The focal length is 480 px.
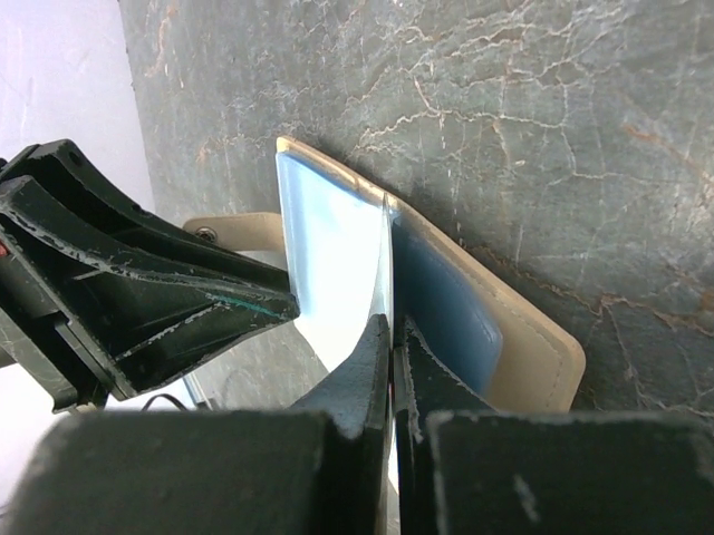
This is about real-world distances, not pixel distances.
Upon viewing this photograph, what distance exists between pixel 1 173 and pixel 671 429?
0.753 ft

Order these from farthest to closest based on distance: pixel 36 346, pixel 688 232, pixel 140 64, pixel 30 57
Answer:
pixel 30 57 > pixel 140 64 > pixel 36 346 > pixel 688 232

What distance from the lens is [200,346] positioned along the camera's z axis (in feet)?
0.755

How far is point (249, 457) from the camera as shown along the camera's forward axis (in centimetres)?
3.3

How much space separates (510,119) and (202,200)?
12.68 inches

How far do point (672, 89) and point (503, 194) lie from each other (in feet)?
0.148

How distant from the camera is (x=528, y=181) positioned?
0.363 ft

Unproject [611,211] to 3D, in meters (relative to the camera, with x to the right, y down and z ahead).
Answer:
(0.052, -0.011, 0.094)

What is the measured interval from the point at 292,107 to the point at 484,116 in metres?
0.116

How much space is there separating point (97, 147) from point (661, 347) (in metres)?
0.697

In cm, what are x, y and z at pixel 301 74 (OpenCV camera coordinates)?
(-2.2, -7.9, 19.9)

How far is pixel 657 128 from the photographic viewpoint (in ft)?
0.271

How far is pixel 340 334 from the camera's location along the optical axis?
0.211 metres

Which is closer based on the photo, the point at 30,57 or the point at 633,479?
the point at 633,479

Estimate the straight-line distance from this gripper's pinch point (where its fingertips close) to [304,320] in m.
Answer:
0.096

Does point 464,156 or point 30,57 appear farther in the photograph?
point 30,57

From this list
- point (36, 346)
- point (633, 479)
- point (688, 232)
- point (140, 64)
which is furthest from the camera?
point (140, 64)

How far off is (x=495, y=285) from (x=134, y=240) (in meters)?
0.167

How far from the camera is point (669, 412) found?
9.2 centimetres

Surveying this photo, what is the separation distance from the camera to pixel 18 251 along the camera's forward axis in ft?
0.582

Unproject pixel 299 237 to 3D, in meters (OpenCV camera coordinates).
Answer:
(-0.024, -0.013, 0.213)

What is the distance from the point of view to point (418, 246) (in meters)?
0.149

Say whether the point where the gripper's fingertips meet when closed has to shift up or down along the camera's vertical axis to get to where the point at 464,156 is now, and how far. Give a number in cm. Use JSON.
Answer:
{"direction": "up", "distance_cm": 4.7}

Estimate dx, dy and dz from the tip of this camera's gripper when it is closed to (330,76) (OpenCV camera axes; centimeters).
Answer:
(-2.1, -8.8, 3.0)

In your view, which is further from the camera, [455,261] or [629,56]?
[455,261]

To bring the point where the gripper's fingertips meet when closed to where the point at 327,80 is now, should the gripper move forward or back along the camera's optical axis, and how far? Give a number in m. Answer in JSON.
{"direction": "forward", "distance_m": 0.033}

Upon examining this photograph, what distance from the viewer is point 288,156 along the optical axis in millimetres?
202
